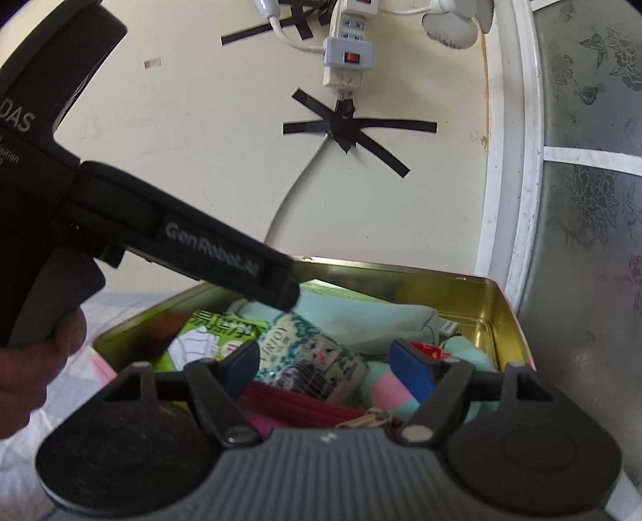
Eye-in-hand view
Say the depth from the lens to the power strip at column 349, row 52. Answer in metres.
Its depth is about 0.315 m.
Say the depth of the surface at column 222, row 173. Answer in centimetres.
Depth: 41.1 cm.
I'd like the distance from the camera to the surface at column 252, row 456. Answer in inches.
Close to 1.9 in.
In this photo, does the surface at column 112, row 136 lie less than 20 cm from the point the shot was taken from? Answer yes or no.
no
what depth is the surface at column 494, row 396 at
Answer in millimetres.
The surface at column 494, row 396 sits about 79 mm away.
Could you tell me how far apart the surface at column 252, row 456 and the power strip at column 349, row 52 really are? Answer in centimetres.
I get 42.9 cm.
